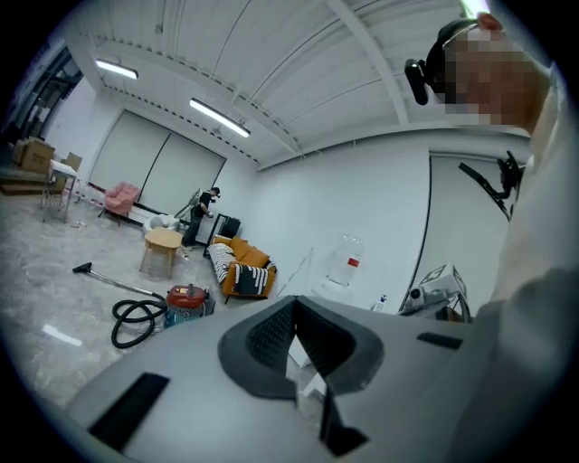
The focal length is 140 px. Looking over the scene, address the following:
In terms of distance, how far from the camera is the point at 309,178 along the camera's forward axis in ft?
7.163

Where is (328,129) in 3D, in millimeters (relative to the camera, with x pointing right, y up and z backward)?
(587, 1610, -1854)

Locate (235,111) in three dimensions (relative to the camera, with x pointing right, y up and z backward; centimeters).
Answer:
(-104.0, 221.2, -196.0)

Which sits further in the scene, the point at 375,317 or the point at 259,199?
the point at 259,199

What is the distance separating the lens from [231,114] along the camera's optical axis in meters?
2.059

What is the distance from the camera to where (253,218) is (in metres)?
3.208

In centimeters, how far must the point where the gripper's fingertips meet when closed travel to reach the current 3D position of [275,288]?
201.6

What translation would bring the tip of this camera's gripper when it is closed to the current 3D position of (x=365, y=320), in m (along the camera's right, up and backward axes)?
(0.036, -0.001, 0.042)

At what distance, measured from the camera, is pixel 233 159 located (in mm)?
3520

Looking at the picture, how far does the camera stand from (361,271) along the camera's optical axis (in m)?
1.192

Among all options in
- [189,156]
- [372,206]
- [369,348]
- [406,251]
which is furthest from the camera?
[189,156]

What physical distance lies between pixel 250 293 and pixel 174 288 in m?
0.984

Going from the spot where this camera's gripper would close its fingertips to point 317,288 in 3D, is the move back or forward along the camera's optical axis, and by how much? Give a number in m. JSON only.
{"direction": "forward", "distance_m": 1.028}

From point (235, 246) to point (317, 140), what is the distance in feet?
8.473

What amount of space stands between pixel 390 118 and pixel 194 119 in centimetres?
399.4

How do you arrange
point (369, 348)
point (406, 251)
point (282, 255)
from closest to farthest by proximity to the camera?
point (369, 348)
point (406, 251)
point (282, 255)

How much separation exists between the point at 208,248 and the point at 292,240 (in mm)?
1926

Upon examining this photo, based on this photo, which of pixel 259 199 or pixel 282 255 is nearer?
pixel 282 255

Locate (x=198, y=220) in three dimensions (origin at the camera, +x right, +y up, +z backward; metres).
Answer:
(-2.119, 0.243, -2.767)

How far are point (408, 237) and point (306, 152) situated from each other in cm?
214.7

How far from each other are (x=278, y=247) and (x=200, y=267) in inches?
58.97

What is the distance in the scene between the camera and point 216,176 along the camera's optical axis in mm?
3454

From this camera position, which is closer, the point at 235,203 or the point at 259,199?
the point at 259,199

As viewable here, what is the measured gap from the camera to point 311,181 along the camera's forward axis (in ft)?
6.988

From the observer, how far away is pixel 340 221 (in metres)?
1.536

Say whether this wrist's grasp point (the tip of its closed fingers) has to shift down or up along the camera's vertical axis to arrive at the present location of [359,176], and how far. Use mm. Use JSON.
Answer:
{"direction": "up", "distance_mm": 716}

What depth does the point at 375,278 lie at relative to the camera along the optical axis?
3.531ft
